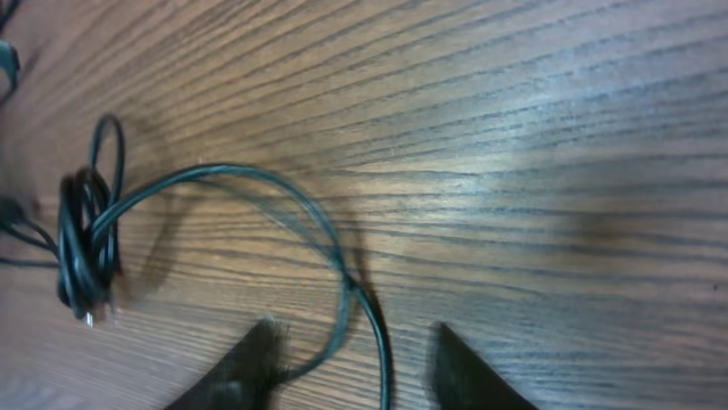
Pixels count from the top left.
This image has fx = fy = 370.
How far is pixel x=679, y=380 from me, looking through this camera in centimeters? The camera is 11.9 cm from pixel x=679, y=380.
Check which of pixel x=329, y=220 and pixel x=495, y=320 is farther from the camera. Probably pixel x=329, y=220.
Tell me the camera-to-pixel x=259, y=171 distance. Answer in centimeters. About 19.1 cm.
